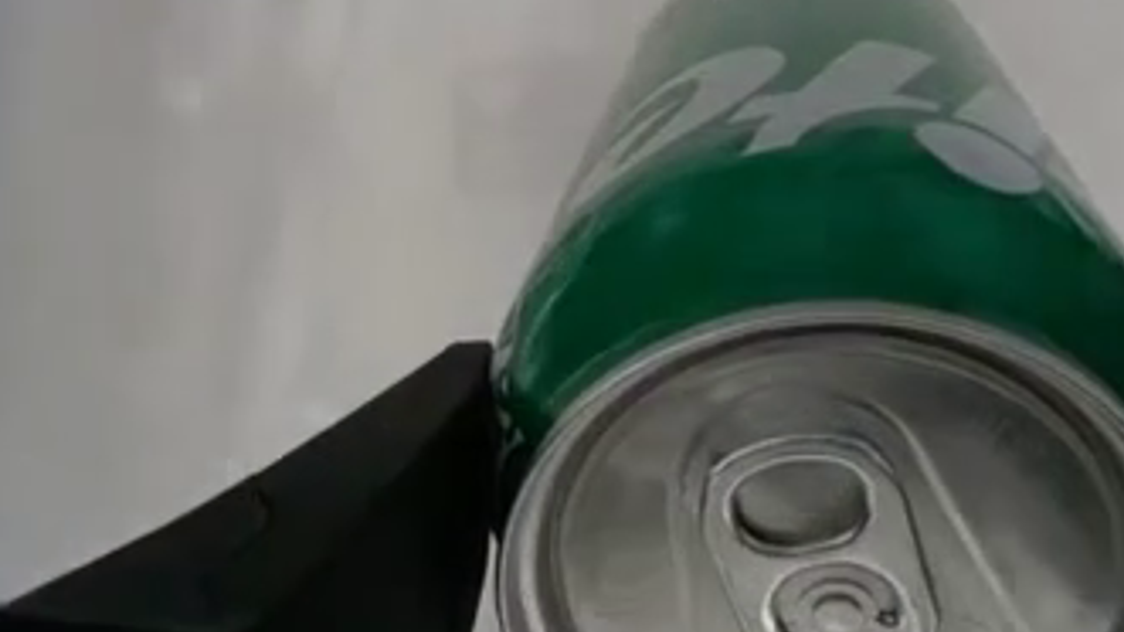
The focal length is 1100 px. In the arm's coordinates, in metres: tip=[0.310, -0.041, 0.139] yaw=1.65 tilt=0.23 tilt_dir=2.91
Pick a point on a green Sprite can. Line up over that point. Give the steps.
Green Sprite can: at (847, 579)
Spot straight below the gripper: (774, 403)
Offset right in the picture ≈ 0.002 m
Offset up in the picture ≈ -0.006 m
Picture right, in the arm's axes = (cos(yaw), sin(yaw)) = (cos(1.65), sin(1.65)) = (-0.079, 0.997)
Picture up, in the arm's axes = (-sin(yaw), cos(yaw)) = (-0.997, -0.079)
Move = offset right × picture right + offset up × picture up = 0.002 × (-0.079, 0.997) + (-0.006) × (-0.997, -0.079) = (0.006, 0.002) m
Target = tip + move = (0.310, -0.041) + (0.006, 0.002) = (0.316, -0.039) m
Length of the move = √(0.006² + 0.002²) = 0.006 m
Already lined up (within 0.02 m)? 0.006 < 0.02, so yes
